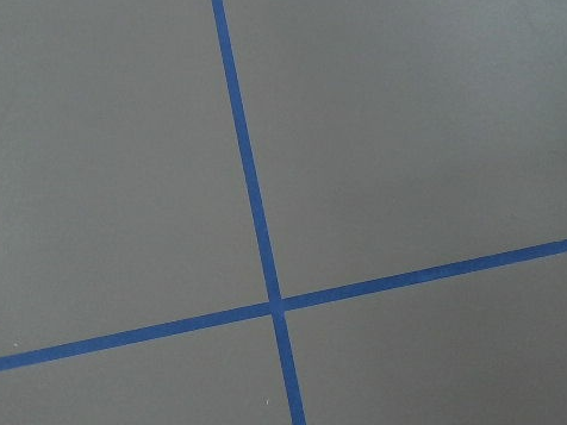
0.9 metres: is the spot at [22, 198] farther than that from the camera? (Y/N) N
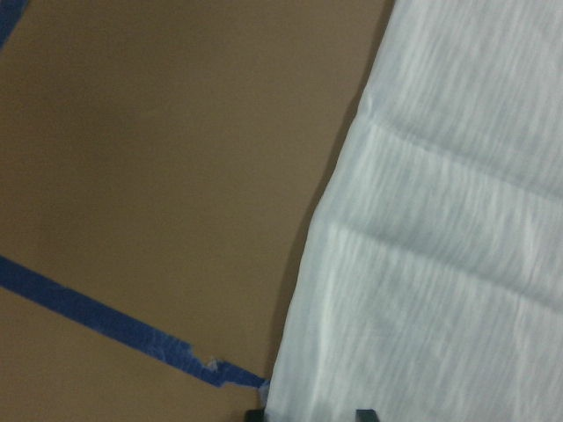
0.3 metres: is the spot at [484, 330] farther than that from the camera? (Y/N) N
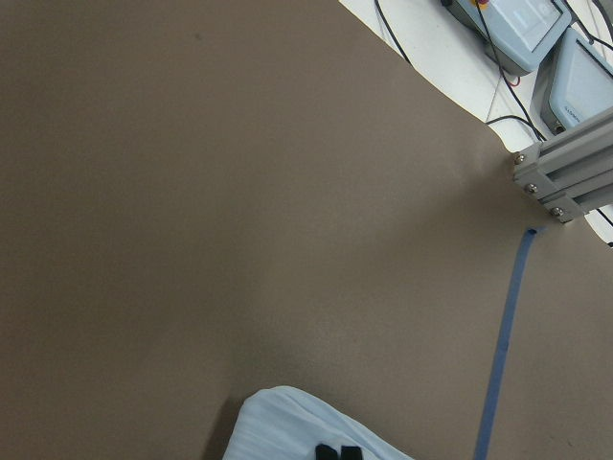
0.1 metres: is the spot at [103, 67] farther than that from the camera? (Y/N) Y
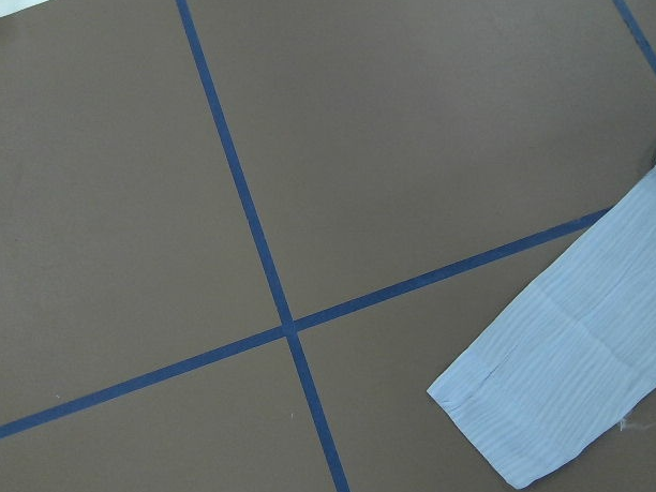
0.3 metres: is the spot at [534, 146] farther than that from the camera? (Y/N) Y
